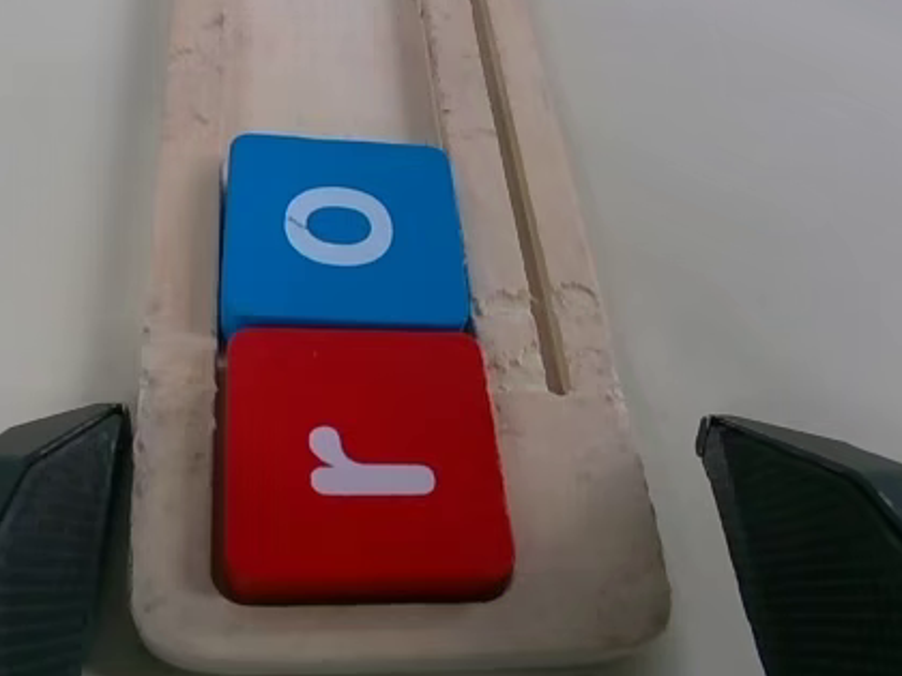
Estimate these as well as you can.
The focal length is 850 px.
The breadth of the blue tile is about 29 mm.
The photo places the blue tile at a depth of 104 mm.
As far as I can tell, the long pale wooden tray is 143 mm from the camera.
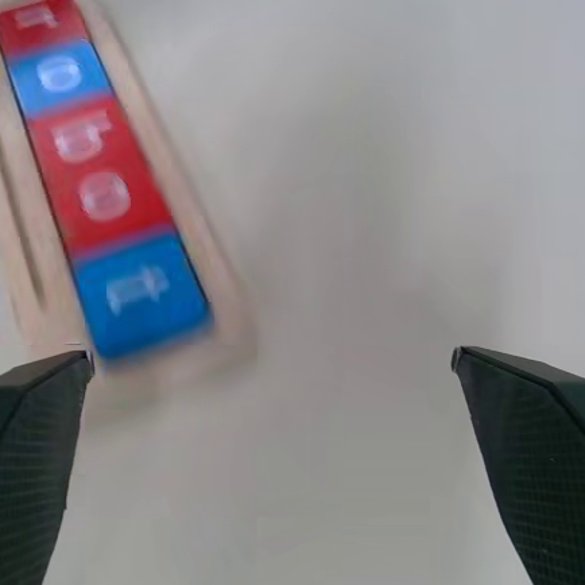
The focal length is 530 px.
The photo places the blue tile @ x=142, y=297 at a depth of 149 mm.
